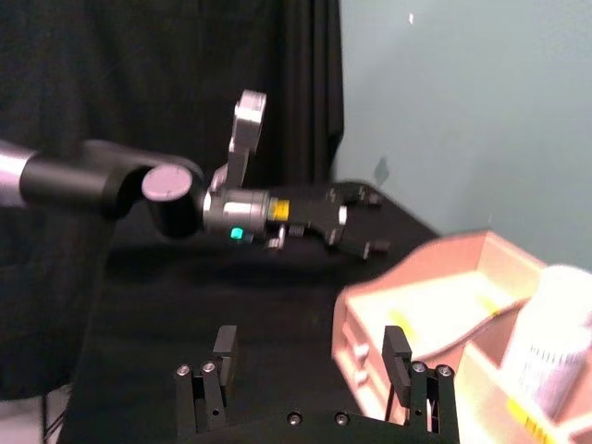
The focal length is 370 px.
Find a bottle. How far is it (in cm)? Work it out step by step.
Pixel: (549, 342)
Edge pixels: (531, 397), (577, 268)
Size in the image = sqrt((577 - 531)^2 + (397 - 268)^2) = 137 px
Actual size: about 9.6 cm
Depth = focal length * actual size / size in the image = 370 * 9.6 / 137 = 25.9 cm
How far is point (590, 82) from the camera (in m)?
0.414
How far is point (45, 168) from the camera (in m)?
0.422
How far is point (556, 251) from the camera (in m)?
0.479
